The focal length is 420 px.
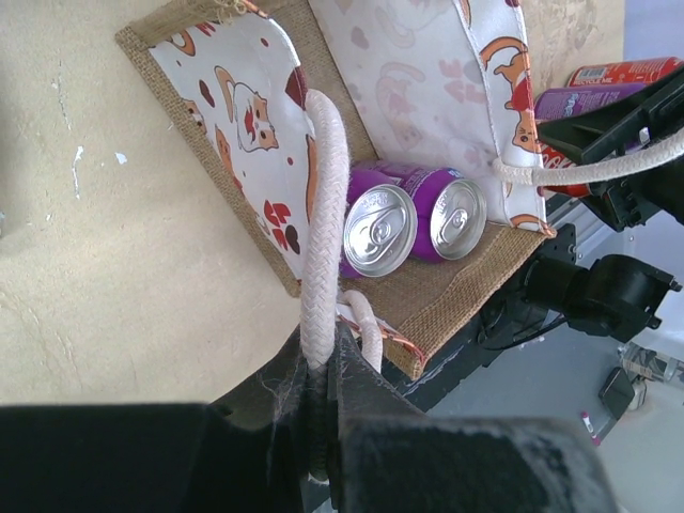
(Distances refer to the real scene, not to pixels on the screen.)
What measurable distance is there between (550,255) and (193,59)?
503 millimetres

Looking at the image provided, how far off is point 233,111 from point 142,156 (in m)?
0.090

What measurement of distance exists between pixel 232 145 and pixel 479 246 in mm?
175

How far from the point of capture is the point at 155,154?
0.264m

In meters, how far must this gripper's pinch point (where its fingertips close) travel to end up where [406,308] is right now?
0.126

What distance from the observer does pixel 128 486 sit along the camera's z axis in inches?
1.14

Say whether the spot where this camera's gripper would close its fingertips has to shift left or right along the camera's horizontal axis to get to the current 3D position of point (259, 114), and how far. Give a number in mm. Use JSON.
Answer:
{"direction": "left", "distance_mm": 31}

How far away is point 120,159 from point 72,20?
2.97 inches

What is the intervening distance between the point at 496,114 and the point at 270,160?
0.139 m

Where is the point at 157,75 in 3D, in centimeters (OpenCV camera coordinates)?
(-11.7, -11.4, 25.3)

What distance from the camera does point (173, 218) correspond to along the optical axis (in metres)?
0.281

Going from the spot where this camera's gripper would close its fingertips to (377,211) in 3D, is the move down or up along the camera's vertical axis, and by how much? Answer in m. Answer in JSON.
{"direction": "up", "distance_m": 0.052}

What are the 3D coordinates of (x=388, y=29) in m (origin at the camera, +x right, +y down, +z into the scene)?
(0.025, -0.140, 0.251)

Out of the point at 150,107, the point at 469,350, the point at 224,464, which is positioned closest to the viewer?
the point at 224,464

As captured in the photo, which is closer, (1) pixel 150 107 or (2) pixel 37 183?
(2) pixel 37 183

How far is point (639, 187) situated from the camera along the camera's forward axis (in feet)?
1.075

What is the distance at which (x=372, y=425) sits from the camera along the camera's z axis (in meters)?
0.033

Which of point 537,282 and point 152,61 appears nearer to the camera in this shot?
point 152,61

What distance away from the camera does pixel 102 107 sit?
0.241 metres

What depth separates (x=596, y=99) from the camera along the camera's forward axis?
1.357 ft

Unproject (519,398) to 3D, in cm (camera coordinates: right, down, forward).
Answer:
(25.9, 20.7, 61.9)

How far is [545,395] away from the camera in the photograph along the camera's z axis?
0.671m

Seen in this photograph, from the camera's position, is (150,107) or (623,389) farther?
(623,389)

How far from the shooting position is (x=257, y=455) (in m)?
0.046

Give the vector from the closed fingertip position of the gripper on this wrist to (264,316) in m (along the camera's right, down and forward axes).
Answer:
(-0.060, 0.022, 0.194)

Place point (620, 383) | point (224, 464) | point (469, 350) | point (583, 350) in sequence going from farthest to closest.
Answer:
1. point (620, 383)
2. point (583, 350)
3. point (469, 350)
4. point (224, 464)

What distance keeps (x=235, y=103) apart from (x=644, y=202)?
0.330m
